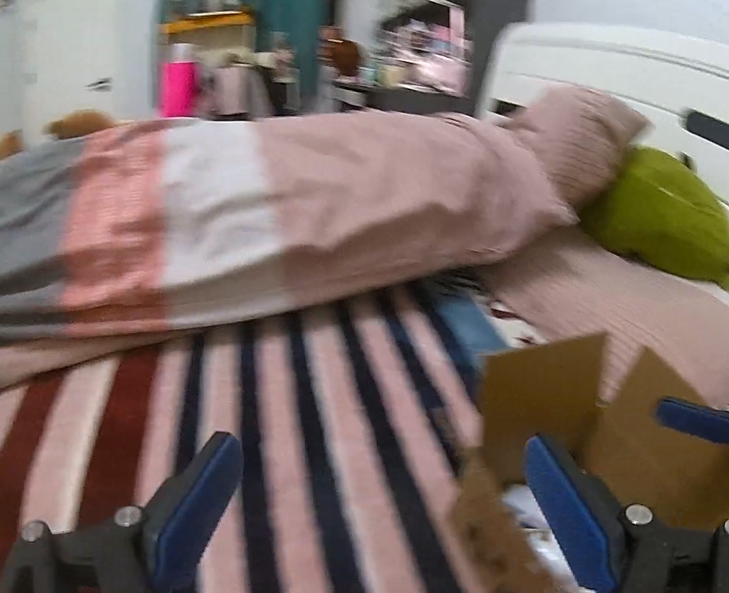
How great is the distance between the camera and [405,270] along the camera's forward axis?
0.54 metres

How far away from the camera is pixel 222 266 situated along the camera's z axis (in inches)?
18.33

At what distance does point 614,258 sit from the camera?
59.5cm

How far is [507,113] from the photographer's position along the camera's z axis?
1.20 meters

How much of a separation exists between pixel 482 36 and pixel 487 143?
41.07 inches

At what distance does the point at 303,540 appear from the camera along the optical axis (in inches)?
10.87

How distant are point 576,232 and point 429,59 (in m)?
1.20

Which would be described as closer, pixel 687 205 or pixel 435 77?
pixel 687 205

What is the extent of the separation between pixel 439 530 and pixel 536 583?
133mm

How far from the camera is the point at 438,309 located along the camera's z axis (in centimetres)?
58.2

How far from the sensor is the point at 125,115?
225.6 centimetres

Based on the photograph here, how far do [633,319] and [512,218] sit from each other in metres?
0.23

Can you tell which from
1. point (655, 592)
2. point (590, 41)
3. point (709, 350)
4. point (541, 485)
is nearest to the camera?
point (655, 592)

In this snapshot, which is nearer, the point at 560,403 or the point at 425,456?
the point at 560,403

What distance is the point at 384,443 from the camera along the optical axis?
1.211 feet

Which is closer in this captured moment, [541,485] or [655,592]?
[655,592]

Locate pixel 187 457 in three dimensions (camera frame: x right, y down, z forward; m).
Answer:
(-0.181, 0.158, 0.335)

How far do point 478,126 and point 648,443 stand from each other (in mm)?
518

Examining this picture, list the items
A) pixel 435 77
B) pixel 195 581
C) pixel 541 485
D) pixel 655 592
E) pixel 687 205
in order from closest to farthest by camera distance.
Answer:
pixel 655 592, pixel 541 485, pixel 195 581, pixel 687 205, pixel 435 77

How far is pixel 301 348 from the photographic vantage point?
0.49 m

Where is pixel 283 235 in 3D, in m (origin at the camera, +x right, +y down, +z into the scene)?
(-0.104, -0.079, 0.488)

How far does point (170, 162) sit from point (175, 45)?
2.17 metres

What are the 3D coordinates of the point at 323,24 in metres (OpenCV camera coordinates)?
(-0.313, -1.956, 2.268)
